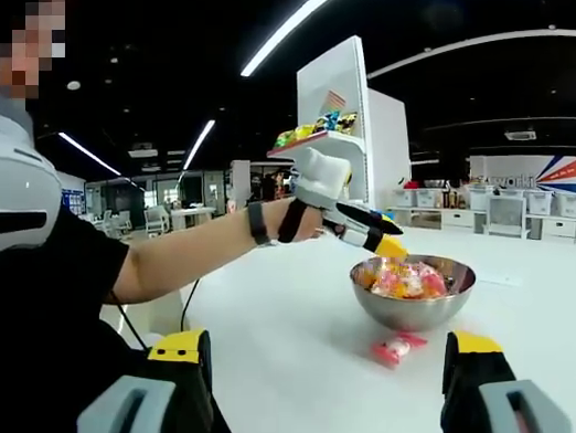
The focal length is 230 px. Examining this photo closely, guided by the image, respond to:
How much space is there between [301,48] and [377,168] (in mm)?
1953

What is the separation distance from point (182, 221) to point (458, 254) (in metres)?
6.523

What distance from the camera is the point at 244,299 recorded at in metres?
0.472

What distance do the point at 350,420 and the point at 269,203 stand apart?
306mm

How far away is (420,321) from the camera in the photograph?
234 millimetres

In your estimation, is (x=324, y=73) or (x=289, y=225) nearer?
(x=289, y=225)

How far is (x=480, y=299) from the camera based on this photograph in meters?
0.313

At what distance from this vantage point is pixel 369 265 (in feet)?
1.278

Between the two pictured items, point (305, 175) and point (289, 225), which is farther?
point (289, 225)

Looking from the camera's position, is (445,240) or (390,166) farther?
(390,166)

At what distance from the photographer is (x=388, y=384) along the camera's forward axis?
0.192 m

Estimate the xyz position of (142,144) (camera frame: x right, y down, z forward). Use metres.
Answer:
(-3.979, -1.928, 5.181)

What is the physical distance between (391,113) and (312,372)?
3.795m

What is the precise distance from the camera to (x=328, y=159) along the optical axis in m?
0.295

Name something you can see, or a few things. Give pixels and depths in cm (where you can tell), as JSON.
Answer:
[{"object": "loose marshmallow", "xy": [393, 348], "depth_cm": 23.5}, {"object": "bowl", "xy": [412, 294]}]

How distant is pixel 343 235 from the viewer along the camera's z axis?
0.310m

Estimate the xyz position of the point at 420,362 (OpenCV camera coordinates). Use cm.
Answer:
(16.0, 18.5, 21.4)

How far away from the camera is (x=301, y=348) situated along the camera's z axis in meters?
0.293
